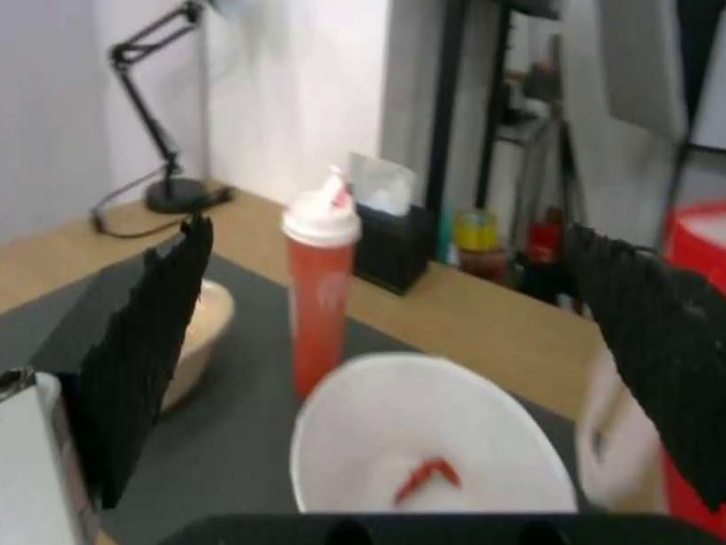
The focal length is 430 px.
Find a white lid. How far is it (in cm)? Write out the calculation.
Location: (320, 218)
Edges: (300, 241), (350, 198)
Apparent size = √((350 - 300)² + (241 - 198)²) = 66 px
Real size ≈ 7.0 cm
Distance = focal length · real size / apparent size = 430 · 7.0 / 66 = 45.6 cm
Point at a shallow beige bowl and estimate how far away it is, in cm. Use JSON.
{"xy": [214, 309], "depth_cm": 57.8}
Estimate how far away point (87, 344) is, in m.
0.077
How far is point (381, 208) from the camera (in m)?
0.807
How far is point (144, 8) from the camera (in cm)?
114.3
